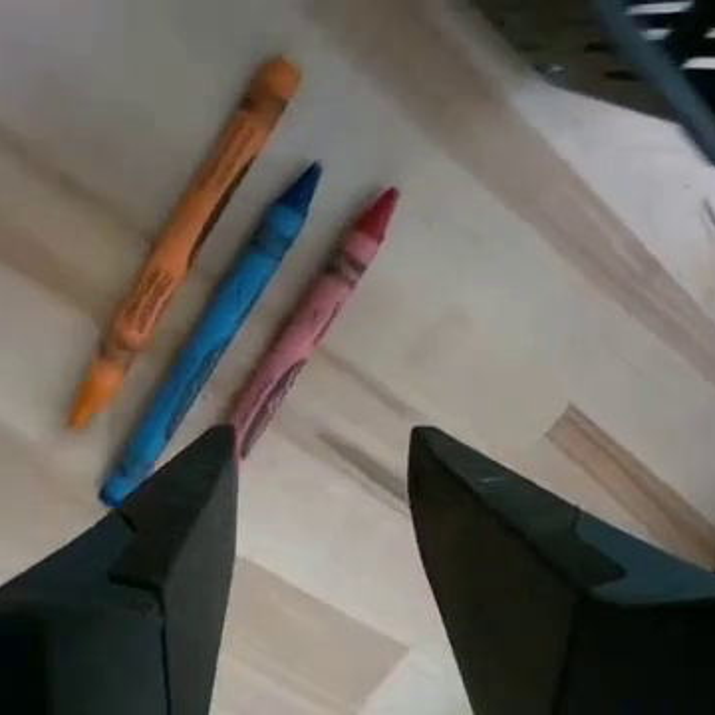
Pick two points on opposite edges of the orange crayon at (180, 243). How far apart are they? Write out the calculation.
Physical size: about 9.3 cm
Opposite edges: (73, 428), (287, 62)
Size in pixels = sqrt((287 - 73)^2 + (428 - 62)^2) = 424 px
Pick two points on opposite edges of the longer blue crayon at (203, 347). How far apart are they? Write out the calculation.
Physical size: about 9.4 cm
Opposite edges: (107, 503), (319, 163)
Size in pixels = sqrt((319 - 107)^2 + (503 - 163)^2) = 401 px
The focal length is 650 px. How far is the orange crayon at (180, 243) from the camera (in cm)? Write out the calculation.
Depth = focal length * physical size / size in pixels = 650 * 9.3 / 424 = 14.3 cm
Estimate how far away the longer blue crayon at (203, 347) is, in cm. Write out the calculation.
Depth = focal length * physical size / size in pixels = 650 * 9.4 / 401 = 15.2 cm
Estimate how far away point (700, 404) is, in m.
0.192
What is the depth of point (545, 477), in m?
0.187
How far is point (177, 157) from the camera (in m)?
0.141
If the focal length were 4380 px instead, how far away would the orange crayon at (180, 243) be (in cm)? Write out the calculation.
Depth = focal length * physical size / size in pixels = 4380 * 9.3 / 424 = 96.1 cm
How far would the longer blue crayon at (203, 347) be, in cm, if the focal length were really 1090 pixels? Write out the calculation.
Depth = focal length * physical size / size in pixels = 1090 * 9.4 / 401 = 25.6 cm
